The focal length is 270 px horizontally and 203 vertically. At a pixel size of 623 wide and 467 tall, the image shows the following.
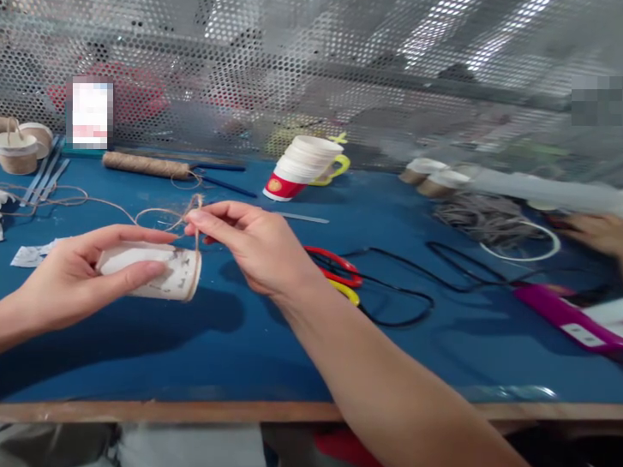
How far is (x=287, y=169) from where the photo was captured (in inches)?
19.90

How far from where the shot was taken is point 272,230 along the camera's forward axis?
23.0 centimetres

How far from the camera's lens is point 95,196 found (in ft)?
1.065

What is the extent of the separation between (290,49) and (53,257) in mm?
3246

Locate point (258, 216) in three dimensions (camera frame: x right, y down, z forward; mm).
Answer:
(-36, -17, 237)

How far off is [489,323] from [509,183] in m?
0.592

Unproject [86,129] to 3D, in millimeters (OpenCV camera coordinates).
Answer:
(-406, -284, 414)

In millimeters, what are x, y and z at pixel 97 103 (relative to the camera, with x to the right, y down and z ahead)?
(-371, -348, 406)

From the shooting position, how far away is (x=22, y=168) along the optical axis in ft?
0.898

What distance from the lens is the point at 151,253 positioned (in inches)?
7.00

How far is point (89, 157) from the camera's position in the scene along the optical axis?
395 millimetres

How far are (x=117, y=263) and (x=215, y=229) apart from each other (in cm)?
8.6

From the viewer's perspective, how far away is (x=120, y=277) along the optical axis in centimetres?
14.6

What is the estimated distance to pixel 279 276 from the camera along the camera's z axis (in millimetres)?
218

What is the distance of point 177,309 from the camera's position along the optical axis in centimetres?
27.4
